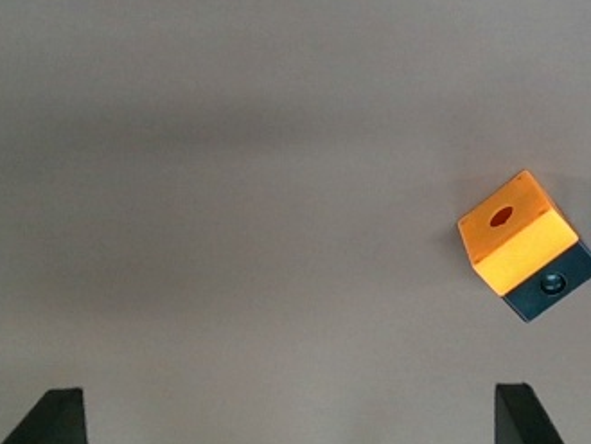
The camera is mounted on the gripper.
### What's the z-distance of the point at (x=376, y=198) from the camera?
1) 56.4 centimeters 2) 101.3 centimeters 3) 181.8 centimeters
1) 56.4 centimeters

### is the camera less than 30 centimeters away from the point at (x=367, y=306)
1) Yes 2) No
2) No

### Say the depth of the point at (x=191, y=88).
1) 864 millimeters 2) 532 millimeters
2) 532 millimeters

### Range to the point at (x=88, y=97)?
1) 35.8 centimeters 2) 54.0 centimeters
2) 54.0 centimeters

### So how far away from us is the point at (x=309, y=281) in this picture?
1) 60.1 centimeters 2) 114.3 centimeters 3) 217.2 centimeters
1) 60.1 centimeters

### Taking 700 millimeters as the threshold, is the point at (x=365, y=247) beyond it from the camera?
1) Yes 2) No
2) No

